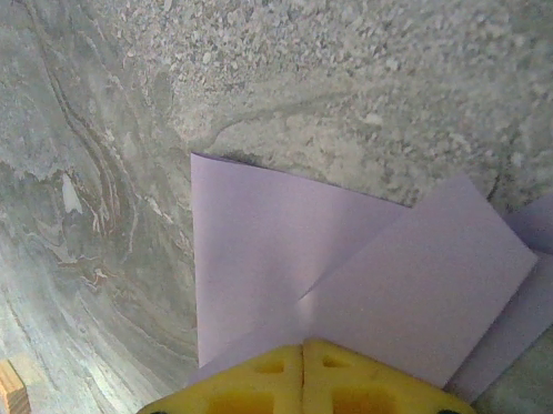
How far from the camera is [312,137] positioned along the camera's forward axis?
0.08m

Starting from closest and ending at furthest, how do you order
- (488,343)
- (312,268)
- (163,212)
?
(488,343)
(312,268)
(163,212)

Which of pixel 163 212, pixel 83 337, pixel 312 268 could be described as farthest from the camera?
pixel 83 337

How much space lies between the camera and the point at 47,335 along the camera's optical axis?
281 millimetres

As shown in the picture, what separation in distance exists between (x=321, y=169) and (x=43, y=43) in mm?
154

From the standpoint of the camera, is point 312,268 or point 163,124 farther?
point 163,124

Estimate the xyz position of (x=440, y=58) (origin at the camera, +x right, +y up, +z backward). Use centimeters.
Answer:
(2.4, 2.2, -6.1)

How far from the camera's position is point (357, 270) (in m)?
0.08

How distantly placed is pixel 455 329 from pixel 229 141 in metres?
0.06

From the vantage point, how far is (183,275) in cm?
13.1

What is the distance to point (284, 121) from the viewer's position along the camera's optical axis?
0.09 metres

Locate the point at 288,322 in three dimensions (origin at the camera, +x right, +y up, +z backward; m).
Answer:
(0.003, -0.026, -0.097)

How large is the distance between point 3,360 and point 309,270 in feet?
1.46

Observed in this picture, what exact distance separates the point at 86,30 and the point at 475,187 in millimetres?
139

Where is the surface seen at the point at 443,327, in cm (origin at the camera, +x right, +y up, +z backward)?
(2.7, -1.9, -6.8)

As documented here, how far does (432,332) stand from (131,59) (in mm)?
110

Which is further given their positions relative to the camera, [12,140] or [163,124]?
[12,140]

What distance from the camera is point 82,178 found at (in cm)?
17.8

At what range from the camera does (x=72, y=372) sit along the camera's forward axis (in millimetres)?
253

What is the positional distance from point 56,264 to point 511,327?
0.747 ft

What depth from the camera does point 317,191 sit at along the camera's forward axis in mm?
84

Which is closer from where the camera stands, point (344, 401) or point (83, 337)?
point (344, 401)

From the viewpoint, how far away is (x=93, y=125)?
15.9cm
